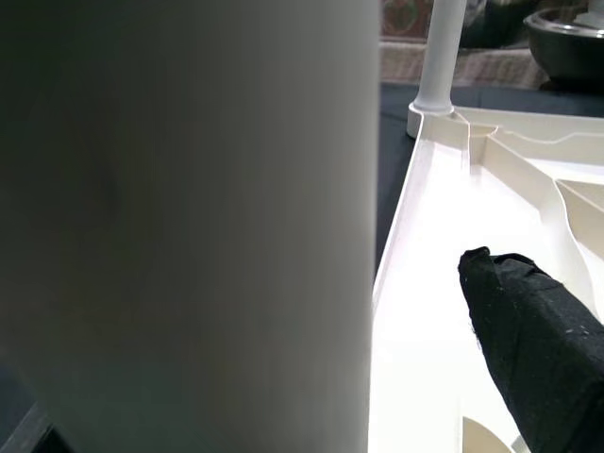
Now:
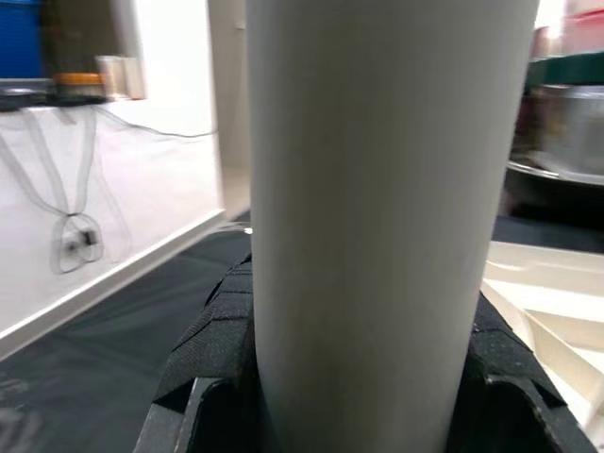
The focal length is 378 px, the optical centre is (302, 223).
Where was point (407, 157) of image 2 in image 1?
out of view
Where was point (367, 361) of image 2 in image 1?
out of view
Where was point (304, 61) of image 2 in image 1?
out of view
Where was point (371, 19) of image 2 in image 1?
out of view
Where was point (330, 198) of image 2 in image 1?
out of view
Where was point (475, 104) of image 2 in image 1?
out of view
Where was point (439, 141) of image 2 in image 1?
out of view
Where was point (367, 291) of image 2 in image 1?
out of view
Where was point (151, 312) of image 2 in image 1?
hidden
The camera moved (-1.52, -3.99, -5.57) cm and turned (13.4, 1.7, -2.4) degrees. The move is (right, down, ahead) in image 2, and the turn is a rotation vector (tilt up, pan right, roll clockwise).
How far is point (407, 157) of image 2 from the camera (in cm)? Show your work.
In image 1: out of view, so can't triangulate
Depth ≈ 5.0 cm
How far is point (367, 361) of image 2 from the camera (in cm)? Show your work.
In image 1: out of view, so can't triangulate
Depth ≈ 5.5 cm
